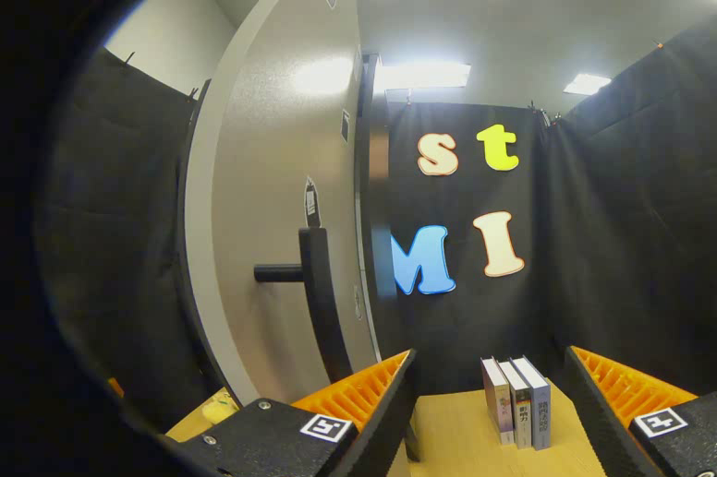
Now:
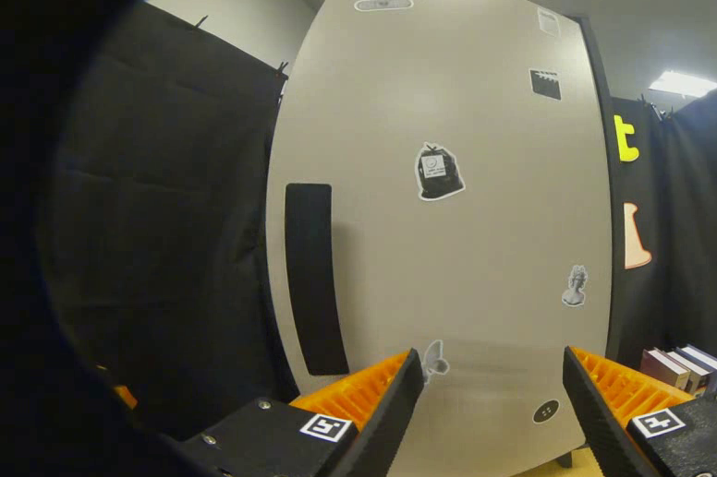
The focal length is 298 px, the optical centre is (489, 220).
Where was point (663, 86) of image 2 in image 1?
[577, 88]
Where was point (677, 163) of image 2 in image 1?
[558, 170]
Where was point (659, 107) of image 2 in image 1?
[549, 113]
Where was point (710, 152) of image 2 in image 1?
[589, 157]
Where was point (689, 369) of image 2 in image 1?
[509, 382]
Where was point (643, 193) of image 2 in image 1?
[520, 201]
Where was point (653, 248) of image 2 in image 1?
[528, 256]
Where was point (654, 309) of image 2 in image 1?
[529, 316]
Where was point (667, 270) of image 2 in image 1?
[544, 277]
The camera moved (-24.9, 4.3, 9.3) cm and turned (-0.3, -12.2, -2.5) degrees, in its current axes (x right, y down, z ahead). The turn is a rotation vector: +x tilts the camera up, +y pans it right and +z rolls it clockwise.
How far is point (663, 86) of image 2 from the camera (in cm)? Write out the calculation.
Same point in image 1: (577, 88)
Lens distortion: too large to triangulate
Depth: about 247.0 cm
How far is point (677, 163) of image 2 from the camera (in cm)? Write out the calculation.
Same point in image 1: (558, 170)
Lens distortion: too large to triangulate
Depth: about 112.7 cm
